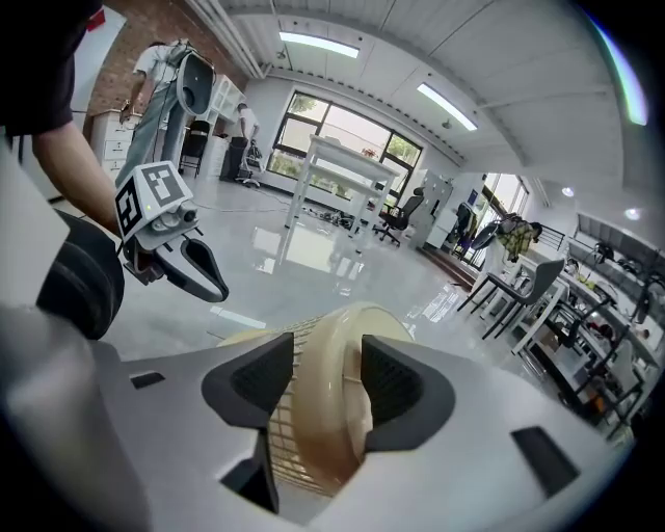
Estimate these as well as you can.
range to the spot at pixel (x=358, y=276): 101 centimetres
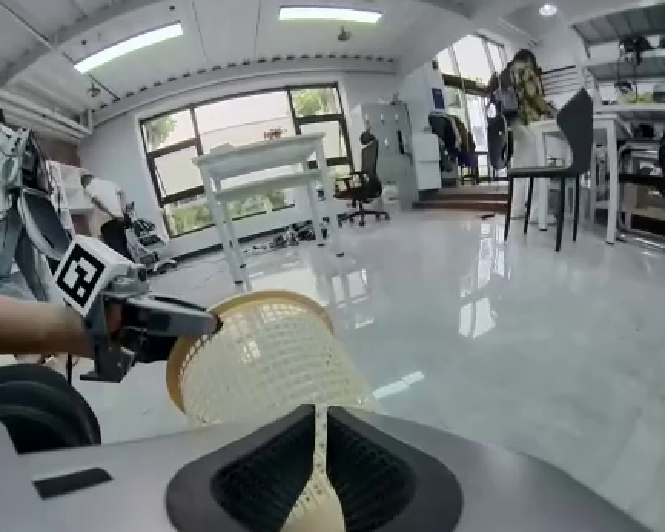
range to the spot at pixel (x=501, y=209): 239 centimetres
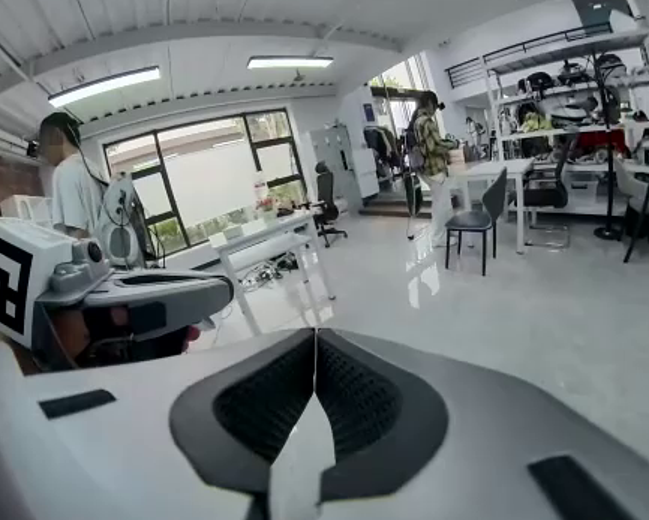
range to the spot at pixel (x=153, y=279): 16 centimetres
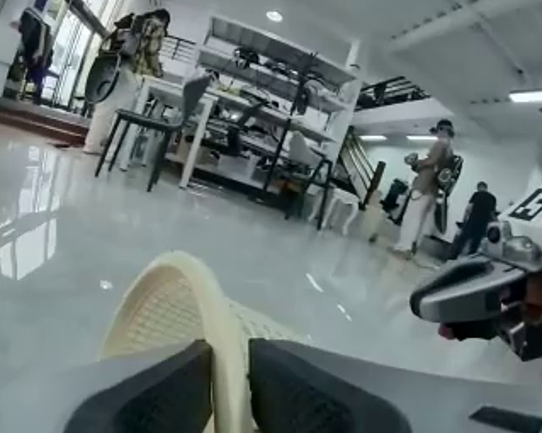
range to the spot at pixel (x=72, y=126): 236 centimetres
